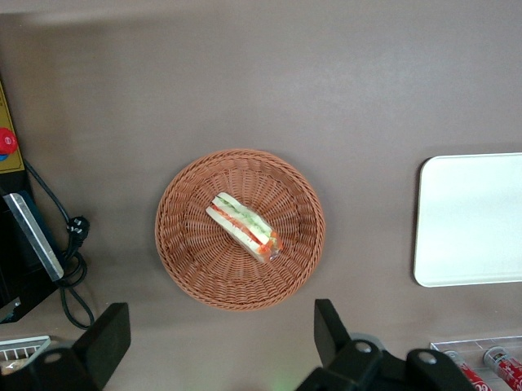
Does the basket fit in 8 in of space side to side? Write 1 for yes and 0 for no.
0
How far away does the basket sit from the point where this was shot? (in inches) Tell me briefly.
About 23.6 in from the camera.
